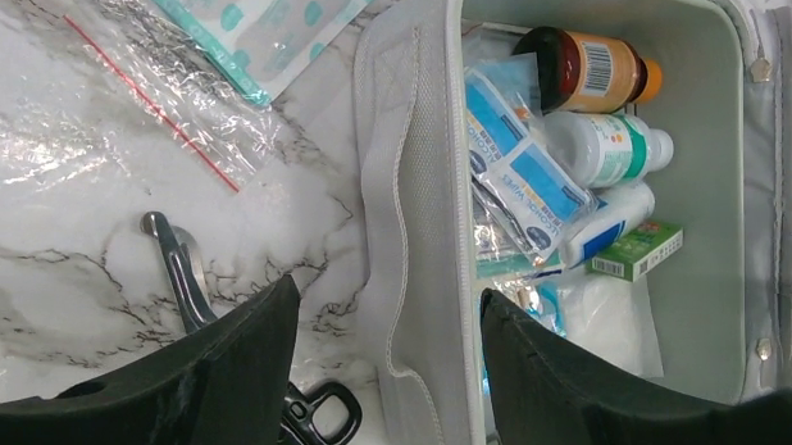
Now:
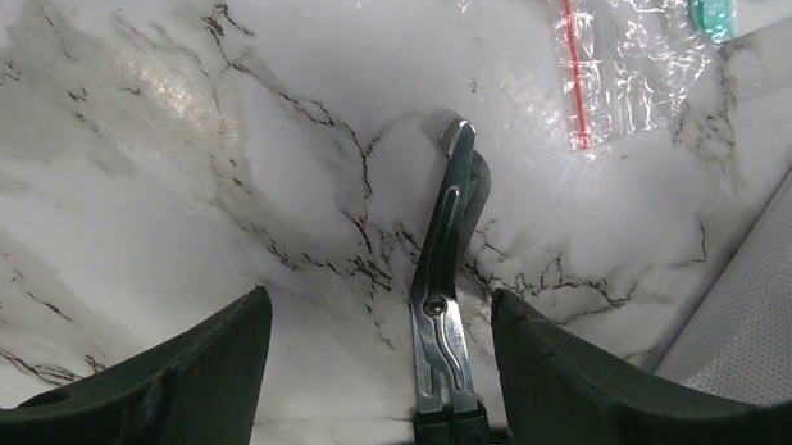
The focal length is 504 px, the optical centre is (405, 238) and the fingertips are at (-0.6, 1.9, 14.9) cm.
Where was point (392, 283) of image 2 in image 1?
[172, 336]
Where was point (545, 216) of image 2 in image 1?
[241, 240]
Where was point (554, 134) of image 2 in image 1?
[214, 193]
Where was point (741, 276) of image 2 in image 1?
[377, 212]
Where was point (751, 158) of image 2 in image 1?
[333, 150]
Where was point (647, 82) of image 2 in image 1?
[246, 141]
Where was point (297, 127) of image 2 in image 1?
[43, 272]
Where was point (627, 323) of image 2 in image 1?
[338, 275]
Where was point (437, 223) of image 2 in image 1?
[176, 281]
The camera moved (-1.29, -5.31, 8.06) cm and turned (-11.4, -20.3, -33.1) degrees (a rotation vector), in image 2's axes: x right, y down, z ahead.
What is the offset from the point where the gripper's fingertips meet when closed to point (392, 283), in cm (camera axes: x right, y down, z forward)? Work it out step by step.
Match in image 1: (172, 336)
Lens distortion: small
With the camera's turn undone = (172, 336) rotated by (11.4, 20.3, 33.1) degrees = (370, 153)
Shift in y = 153 - 283 = -130 px
Pixels from centre = 153 - 238 = -85 px
Depth = (focal length · move down - pixels from centre · move ahead) / shift = (504 · (-5.31) - (-85) · 8.06) / (-130) = (-2676.24 - (-685.1)) / (-130) = -1991.14 / (-130) = 15.3 cm
Right of the camera = (x - centre x) · depth / focal length = (392 - 405) · 15.3 / 504 = -0.4 cm
Down from the camera = (y - centre y) · depth / focal length = (283 - 238) · 15.3 / 504 = 1.4 cm
From the fingertips = (right, down, depth) - fingertips = (-0.4, 1.4, 15.3) - (-0.6, 1.9, 14.9) = (0.2, -0.5, 0.4) cm
Would closing now pinch that exact spot? maybe
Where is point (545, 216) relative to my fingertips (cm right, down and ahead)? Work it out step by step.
Match in image 1: (241, 240)
Lens distortion: small
With the camera's turn undone = (241, 240) rotated by (11.4, 20.3, 33.1) degrees = (467, 106)
Shift in y = 106 - 216 = -110 px
Pixels from centre = 106 - 238 = -132 px
Depth = (focal length · move down - pixels from centre · move ahead) / shift = (504 · (-5.31) - (-132) · 8.06) / (-110) = (-2676.24 - (-1063.92)) / (-110) = -1612.32 / (-110) = 14.7 cm
Right of the camera = (x - centre x) · depth / focal length = (545 - 405) · 14.7 / 504 = 4.1 cm
Down from the camera = (y - centre y) · depth / focal length = (216 - 238) · 14.7 / 504 = -0.6 cm
From the fingertips = (right, down, depth) - fingertips = (4.1, -0.6, 14.7) - (-0.6, 1.9, 14.9) = (4.7, -2.5, -0.2) cm
Would closing now pinch that exact spot? no
